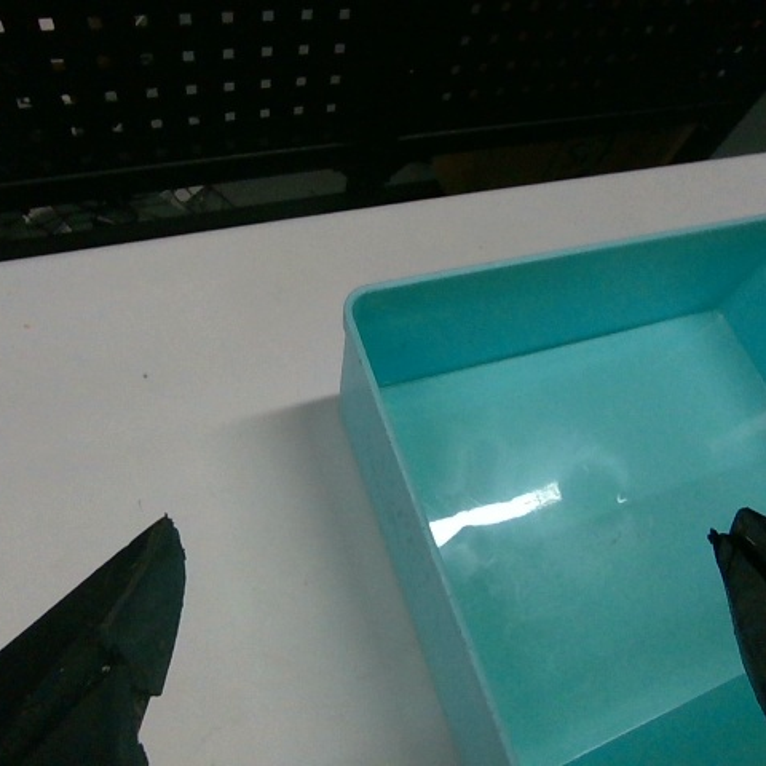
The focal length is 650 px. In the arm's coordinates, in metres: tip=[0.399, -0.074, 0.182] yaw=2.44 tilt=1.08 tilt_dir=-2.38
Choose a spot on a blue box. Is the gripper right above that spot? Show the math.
Blue box: at (607, 465)
Where the gripper would land: (333, 702)
Offset right in the image ≈ 0.163 m
Offset up in the image ≈ 0.131 m
Image right, in the arm's axes = (cos(yaw), sin(yaw)) = (cos(2.44), sin(2.44)) = (-0.764, 0.645)
Image up, in the arm's axes = (-sin(yaw), cos(yaw)) = (-0.645, -0.764)
Move = offset right × image right + offset up × image up = 0.163 × (-0.764, 0.645) + 0.131 × (-0.645, -0.764) = (-0.209, 0.005) m
New position = tip + move = (0.399, -0.074) + (-0.209, 0.005) = (0.190, -0.069) m
Distance to move = √((-0.209)² + 0.005²) = 0.209 m
Lined up (within 0.02 m)? 0.209 ≥ 0.02, so no
